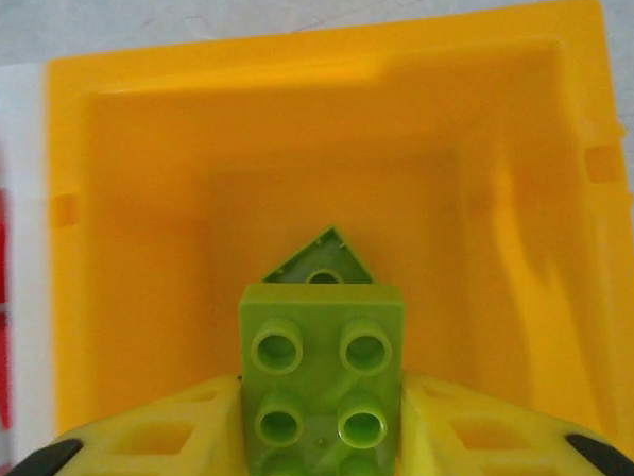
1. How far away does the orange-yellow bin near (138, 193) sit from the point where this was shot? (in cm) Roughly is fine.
11 centimetres
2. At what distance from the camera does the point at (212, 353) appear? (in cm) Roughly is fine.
15 centimetres
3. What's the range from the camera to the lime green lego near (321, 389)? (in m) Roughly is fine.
0.08 metres
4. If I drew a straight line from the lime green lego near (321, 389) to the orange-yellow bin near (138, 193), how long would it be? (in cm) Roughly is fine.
7 centimetres
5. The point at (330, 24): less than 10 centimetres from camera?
no
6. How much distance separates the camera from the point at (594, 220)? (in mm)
82 millimetres
